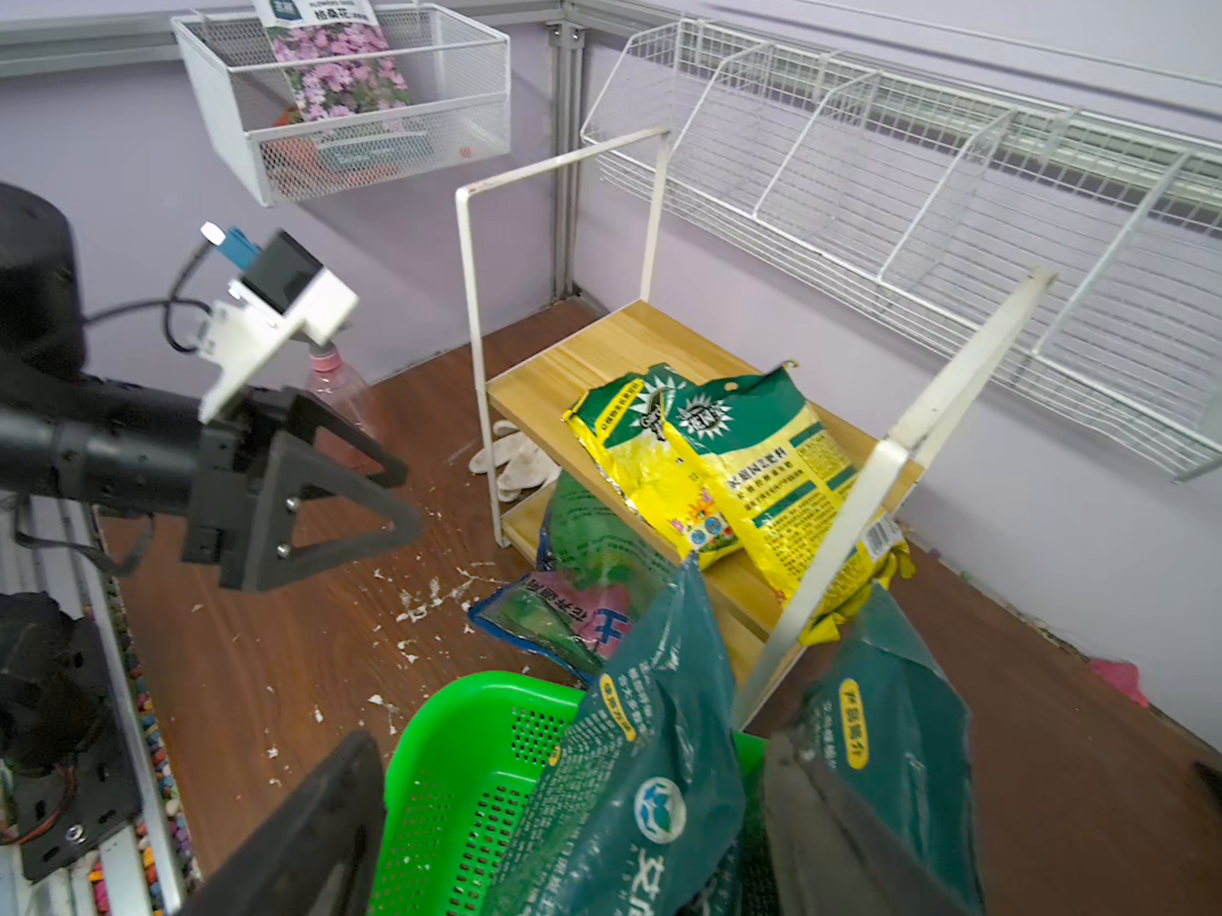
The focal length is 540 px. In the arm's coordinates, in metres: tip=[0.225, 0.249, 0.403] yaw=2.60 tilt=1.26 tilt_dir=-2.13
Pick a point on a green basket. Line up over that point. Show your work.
Green basket: pixel (480, 739)
Going straight down, the gripper lands at: (551, 900)
Error right in the image: about -0.052 m
Error up in the image: about 0.125 m
Image right, in the arm's axes = (cos(yaw), sin(yaw)) = (cos(2.60), sin(2.60)) = (-0.857, 0.516)
Image up, in the arm's axes = (-sin(yaw), cos(yaw)) = (-0.516, -0.857)
Move = error right * image right + error up * image up = -0.052 * (-0.857, 0.516) + 0.125 * (-0.516, -0.857) = (-0.020, -0.134) m
Goal = tip + move = (0.225, 0.249) + (-0.020, -0.134) = (0.205, 0.115) m
Distance to move = sqrt((-0.020)^2 + (-0.134)^2) = 0.135 m
Lined up before moving (within 0.02 m)? 0.135 >= 0.02, so no
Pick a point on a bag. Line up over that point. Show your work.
Bag: pixel (615, 418)
Going straight down, the gripper lands at: (551, 900)
Error right in the image: about 0.037 m
Error up in the image: about 0.250 m
Image right, in the arm's axes = (cos(yaw), sin(yaw)) = (cos(2.60), sin(2.60)) = (-0.857, 0.516)
Image up, in the arm's axes = (-sin(yaw), cos(yaw)) = (-0.516, -0.857)
Move = error right * image right + error up * image up = 0.037 * (-0.857, 0.516) + 0.250 * (-0.516, -0.857) = (-0.161, -0.195) m
Goal = tip + move = (0.225, 0.249) + (-0.161, -0.195) = (0.064, 0.054) m
Distance to move = sqrt((-0.161)^2 + (-0.195)^2) = 0.253 m
Lined up before moving (within 0.02 m)? 0.253 >= 0.02, so no
